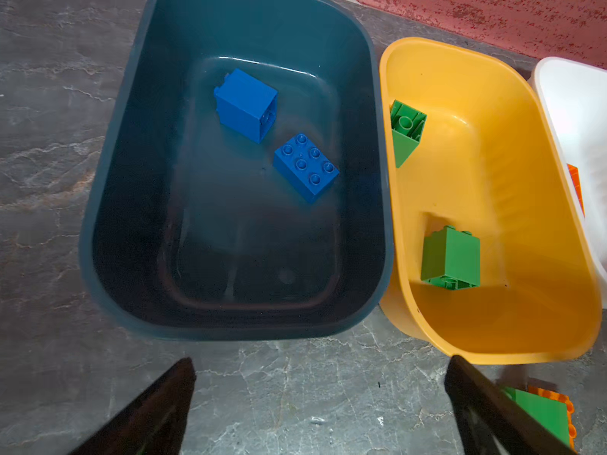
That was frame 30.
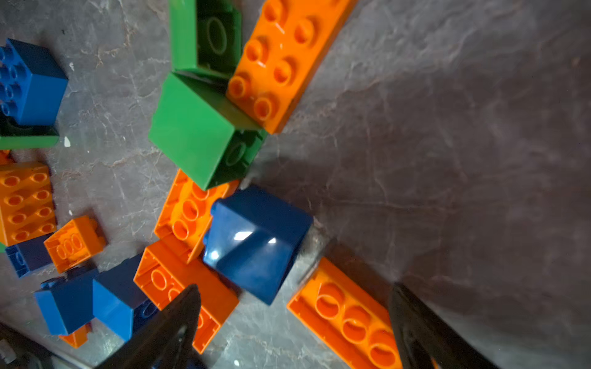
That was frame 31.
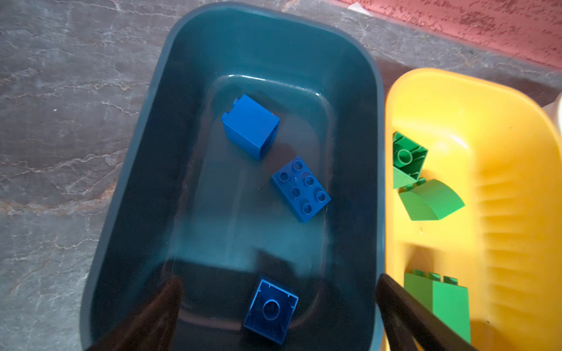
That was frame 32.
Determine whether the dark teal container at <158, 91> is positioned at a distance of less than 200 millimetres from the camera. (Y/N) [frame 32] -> Y
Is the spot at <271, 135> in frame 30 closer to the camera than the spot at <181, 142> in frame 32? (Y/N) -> N
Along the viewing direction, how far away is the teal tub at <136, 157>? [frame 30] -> 164 millimetres
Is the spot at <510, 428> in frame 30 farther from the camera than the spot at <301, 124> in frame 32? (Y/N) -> N
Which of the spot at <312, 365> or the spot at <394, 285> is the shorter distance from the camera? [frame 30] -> The spot at <394, 285>
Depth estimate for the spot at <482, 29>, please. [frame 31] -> 74 millimetres
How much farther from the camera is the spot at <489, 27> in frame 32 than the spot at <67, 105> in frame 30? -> 65 millimetres
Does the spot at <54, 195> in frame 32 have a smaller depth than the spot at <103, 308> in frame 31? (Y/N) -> N
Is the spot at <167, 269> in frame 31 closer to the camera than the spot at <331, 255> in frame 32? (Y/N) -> Y
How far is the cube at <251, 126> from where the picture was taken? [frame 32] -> 167 millimetres
